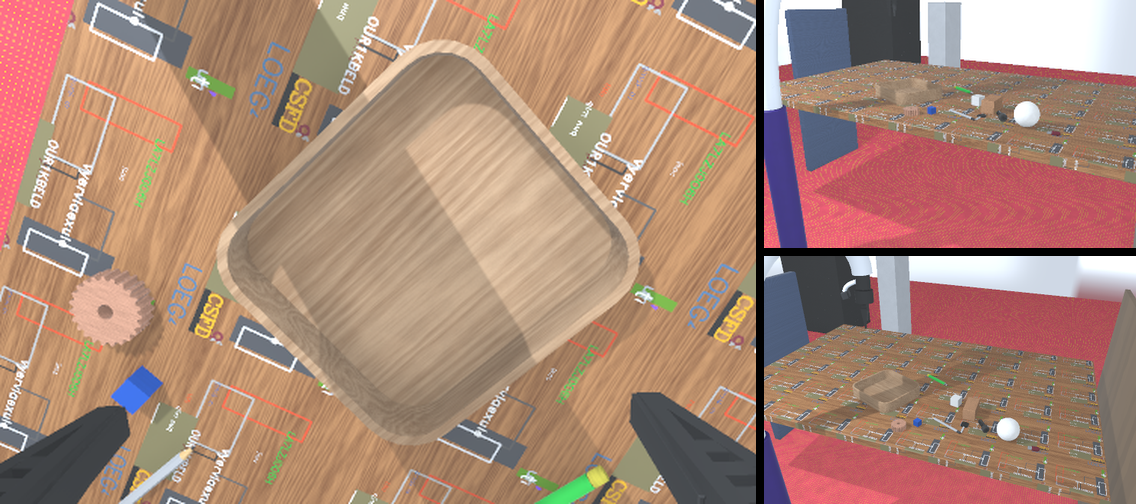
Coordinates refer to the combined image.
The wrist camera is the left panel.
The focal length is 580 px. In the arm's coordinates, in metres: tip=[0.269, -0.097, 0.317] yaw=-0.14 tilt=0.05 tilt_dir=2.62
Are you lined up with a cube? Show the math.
Cube: pixel (136, 390)
Where the gripper would land: (430, 170)
Error right in the image ≈ -0.215 m
Error up in the image ≈ -0.149 m
Image right, in the arm's axes = (cos(yaw), sin(yaw)) = (cos(-0.14), sin(-0.14)) = (0.990, -0.140)
Image up, in the arm's axes = (-sin(yaw), cos(yaw)) = (0.140, 0.990)
Move = error right × image right + error up × image up = -0.215 × (0.990, -0.140) + (-0.149) × (0.140, 0.990) = (-0.234, -0.117) m
Goal = tip + move = (0.269, -0.097) + (-0.234, -0.117) = (0.035, -0.214) m
Distance to move = √((-0.234)² + (-0.117)²) = 0.262 m
Lined up (within 0.02 m)? 0.262 ≥ 0.02, so no
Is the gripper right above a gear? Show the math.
Gear: pixel (112, 306)
Where the gripper would land: (430, 170)
Error right in the image ≈ -0.223 m
Error up in the image ≈ -0.087 m
Image right, in the arm's axes = (cos(yaw), sin(yaw)) = (cos(-0.14), sin(-0.14)) = (0.990, -0.140)
Image up, in the arm's axes = (-sin(yaw), cos(yaw)) = (0.140, 0.990)
Move = error right × image right + error up × image up = -0.223 × (0.990, -0.140) + (-0.087) × (0.140, 0.990) = (-0.233, -0.055) m
Goal = tip + move = (0.269, -0.097) + (-0.233, -0.055) = (0.036, -0.152) m
Distance to move = √((-0.233)² + (-0.055)²) = 0.239 m
Lined up (within 0.02 m)? 0.239 ≥ 0.02, so no
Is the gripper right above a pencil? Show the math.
Pencil: pixel (157, 477)
Where the gripper would land: (430, 170)
Error right in the image ≈ -0.218 m
Error up in the image ≈ -0.233 m
Image right, in the arm's axes = (cos(yaw), sin(yaw)) = (cos(-0.14), sin(-0.14)) = (0.990, -0.140)
Image up, in the arm's axes = (-sin(yaw), cos(yaw)) = (0.140, 0.990)
Move = error right × image right + error up × image up = -0.218 × (0.990, -0.140) + (-0.233) × (0.140, 0.990) = (-0.248, -0.200) m
Goal = tip + move = (0.269, -0.097) + (-0.248, -0.200) = (0.021, -0.297) m
Distance to move = √((-0.248)² + (-0.200)²) = 0.319 m
Lined up (within 0.02 m)? 0.319 ≥ 0.02, so no
